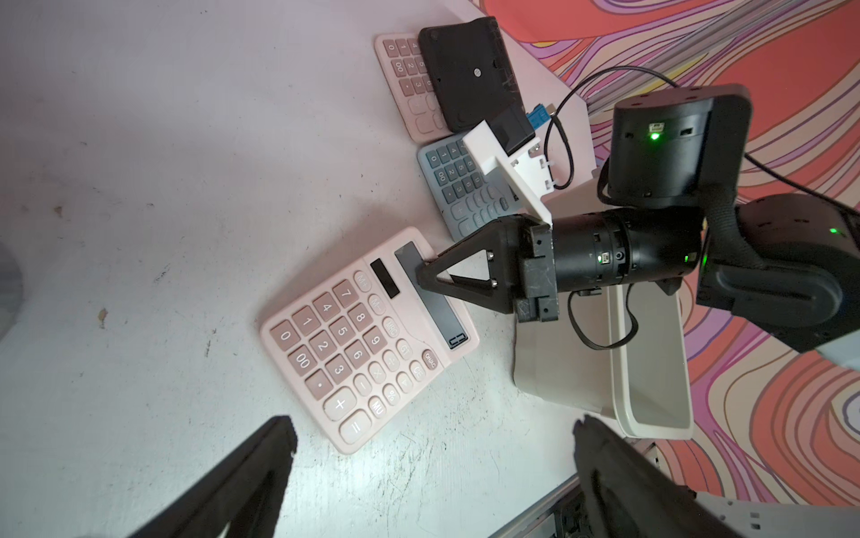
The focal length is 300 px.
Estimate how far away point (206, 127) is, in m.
0.228
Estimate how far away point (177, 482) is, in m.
0.187
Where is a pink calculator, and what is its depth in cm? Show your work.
Position in the image: (365, 339)
Edge pixels: (331, 275), (415, 396)
Apparent span = sqrt((415 - 331)**2 + (396 - 275)**2) = 147 px
True span ~ 11.8 cm
Depth = focal length * true span / apparent span = 300 * 11.8 / 147 = 24.1 cm
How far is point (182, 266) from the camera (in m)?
0.205
